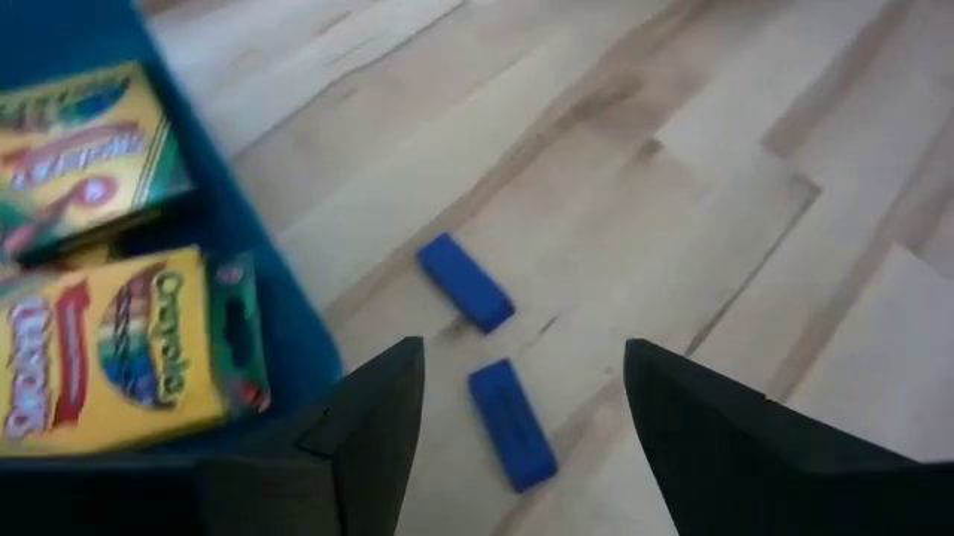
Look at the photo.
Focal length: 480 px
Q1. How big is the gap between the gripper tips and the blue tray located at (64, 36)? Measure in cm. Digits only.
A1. 28

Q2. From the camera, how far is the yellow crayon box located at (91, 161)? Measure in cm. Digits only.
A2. 21

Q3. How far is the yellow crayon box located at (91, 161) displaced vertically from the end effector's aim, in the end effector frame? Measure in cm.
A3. up: 3

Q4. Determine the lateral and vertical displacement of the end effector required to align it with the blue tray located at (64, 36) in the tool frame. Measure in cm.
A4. left: 22, up: 8

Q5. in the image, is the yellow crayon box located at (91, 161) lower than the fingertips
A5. no

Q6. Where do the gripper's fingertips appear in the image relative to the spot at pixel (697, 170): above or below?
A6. below

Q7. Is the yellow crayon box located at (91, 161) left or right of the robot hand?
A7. left

